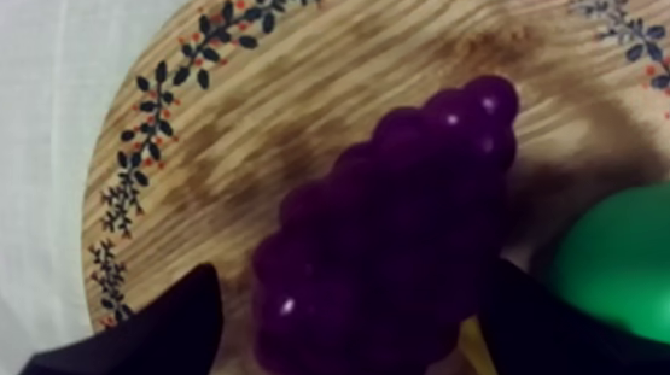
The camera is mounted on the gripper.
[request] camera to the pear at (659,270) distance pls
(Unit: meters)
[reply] 0.101 meters
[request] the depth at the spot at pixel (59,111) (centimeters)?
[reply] 21.7 centimeters
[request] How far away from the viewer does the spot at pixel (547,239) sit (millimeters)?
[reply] 160 millimeters
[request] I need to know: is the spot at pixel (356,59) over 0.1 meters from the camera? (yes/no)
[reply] yes
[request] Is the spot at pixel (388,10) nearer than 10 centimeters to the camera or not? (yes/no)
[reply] no
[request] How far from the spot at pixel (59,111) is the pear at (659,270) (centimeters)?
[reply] 26.9 centimeters
